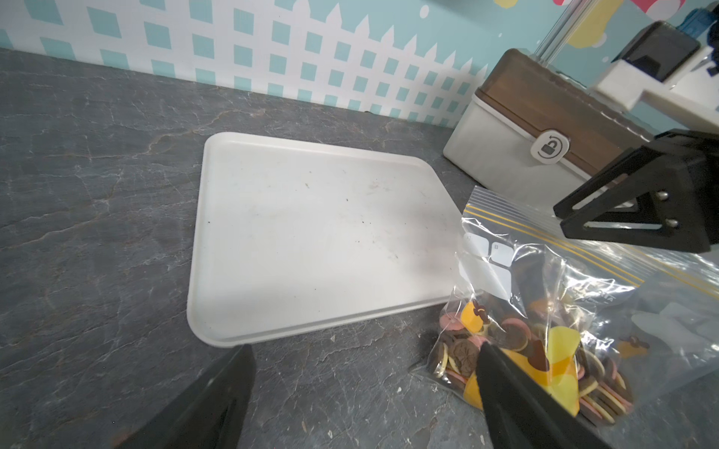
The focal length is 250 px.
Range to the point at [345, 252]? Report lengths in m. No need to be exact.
0.31

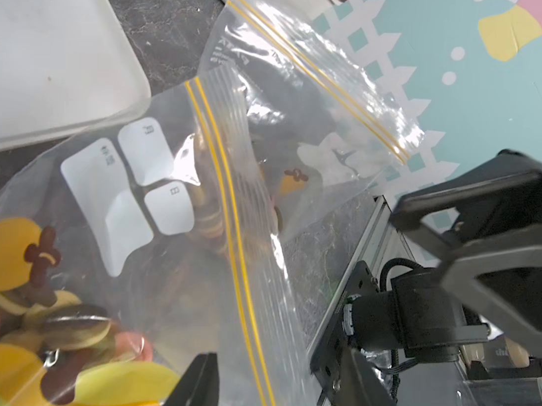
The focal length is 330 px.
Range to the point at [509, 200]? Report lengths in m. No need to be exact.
0.17

